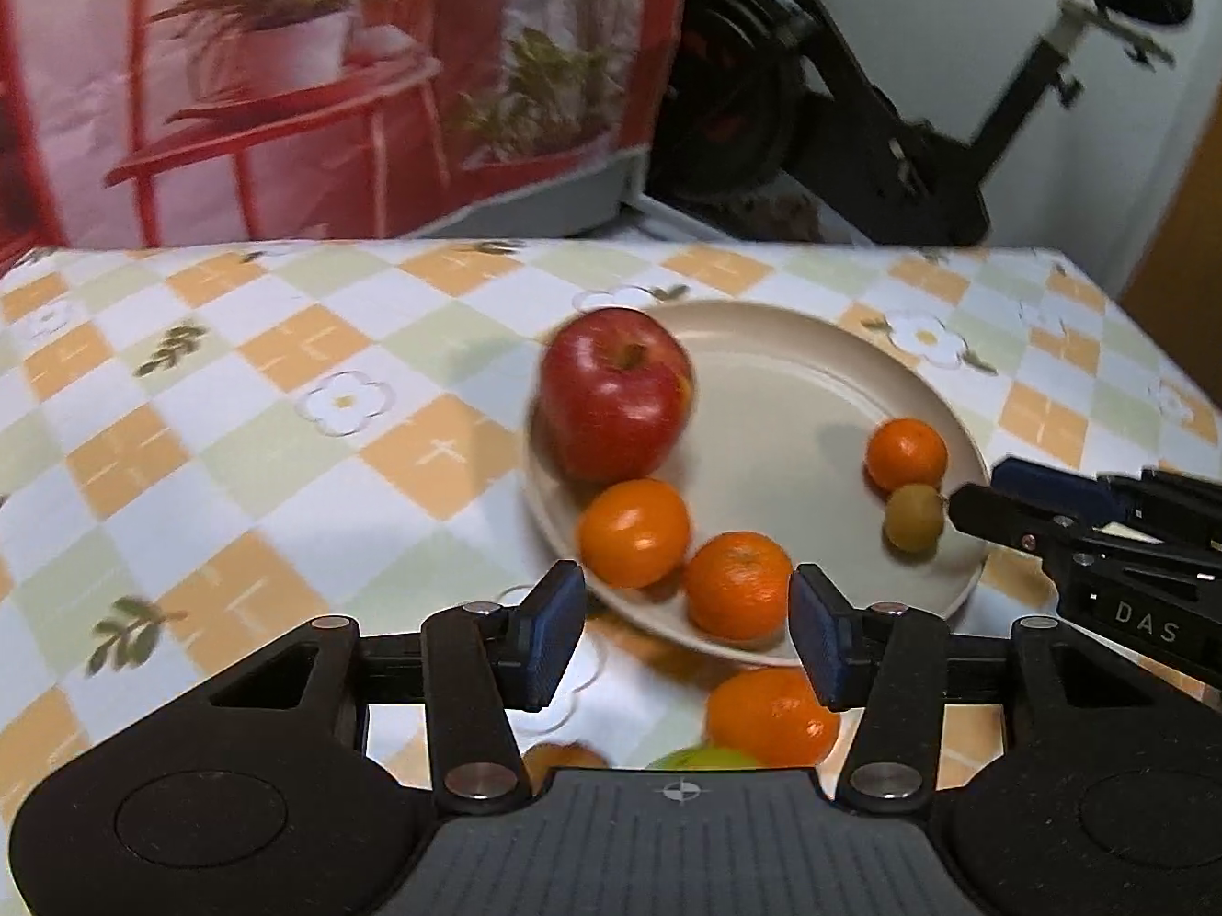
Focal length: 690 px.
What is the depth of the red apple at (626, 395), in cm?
25.4
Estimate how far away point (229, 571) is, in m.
0.216
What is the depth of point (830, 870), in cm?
4.8
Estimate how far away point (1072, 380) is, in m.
0.398
